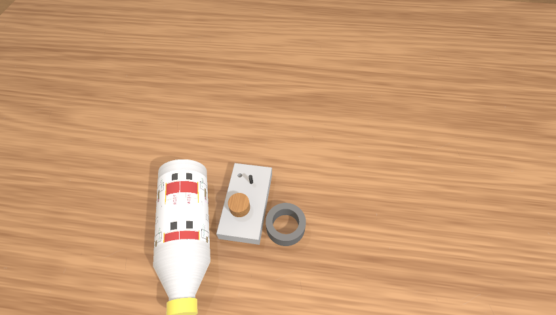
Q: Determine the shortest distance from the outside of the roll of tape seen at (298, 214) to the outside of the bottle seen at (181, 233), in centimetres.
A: 6.6 cm.
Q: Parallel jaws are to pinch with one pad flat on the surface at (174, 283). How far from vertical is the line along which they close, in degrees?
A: 29 degrees.
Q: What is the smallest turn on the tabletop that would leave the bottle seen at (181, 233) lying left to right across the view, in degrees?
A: 81 degrees.
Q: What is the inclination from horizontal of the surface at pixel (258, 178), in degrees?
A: 0 degrees.
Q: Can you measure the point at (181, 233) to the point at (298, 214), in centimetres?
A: 13.7 cm.
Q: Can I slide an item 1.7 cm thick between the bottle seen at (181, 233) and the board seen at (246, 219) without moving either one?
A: No.
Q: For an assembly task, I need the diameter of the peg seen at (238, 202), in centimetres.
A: 2.5 cm.
